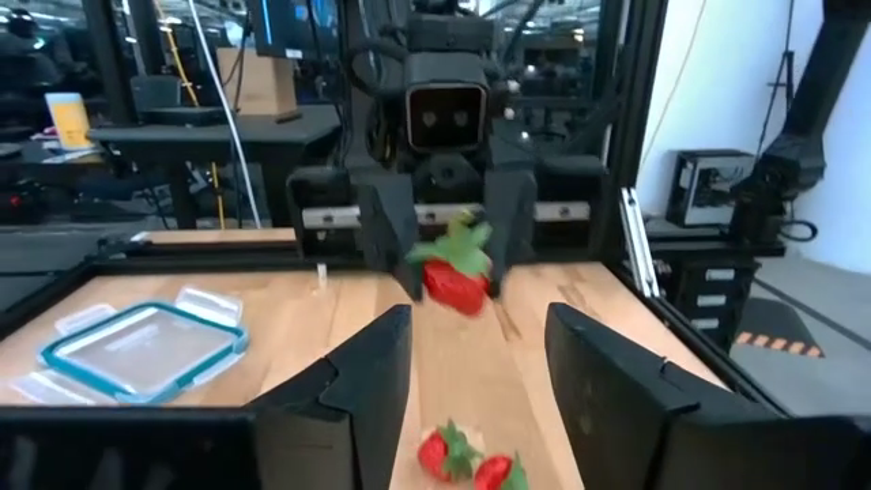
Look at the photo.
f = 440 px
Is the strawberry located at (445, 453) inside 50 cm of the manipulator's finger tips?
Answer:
Yes
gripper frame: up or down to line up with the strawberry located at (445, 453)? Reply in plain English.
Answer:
In the tool frame, pointing straight at the strawberry located at (445, 453) requires the gripper to move down.
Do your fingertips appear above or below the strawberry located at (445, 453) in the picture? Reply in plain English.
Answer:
In the picture, the fingertips are above the strawberry located at (445, 453).
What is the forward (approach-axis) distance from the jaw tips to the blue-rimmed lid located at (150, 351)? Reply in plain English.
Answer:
For the fingertips to be even with the blue-rimmed lid located at (150, 351), the arm must advance 270 mm.
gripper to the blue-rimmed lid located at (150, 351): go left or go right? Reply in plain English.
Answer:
In the photo, the blue-rimmed lid located at (150, 351) is found to the left of the gripper.
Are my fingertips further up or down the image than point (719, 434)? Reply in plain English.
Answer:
In the image, the fingertips appear further up.
